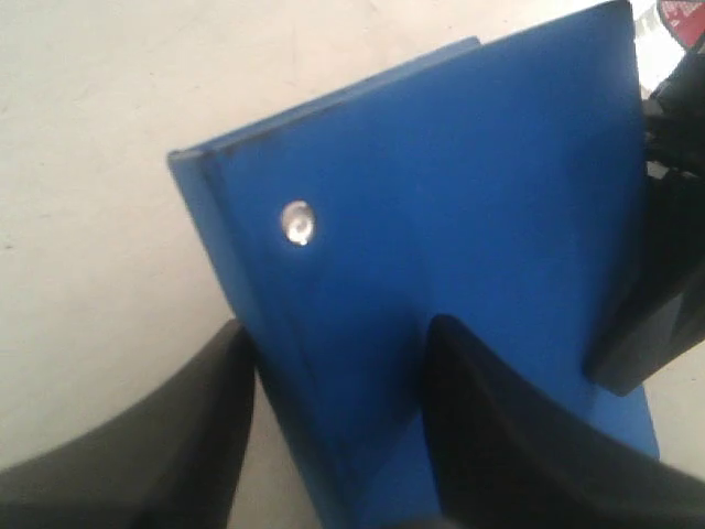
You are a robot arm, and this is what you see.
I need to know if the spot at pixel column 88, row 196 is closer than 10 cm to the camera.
nope
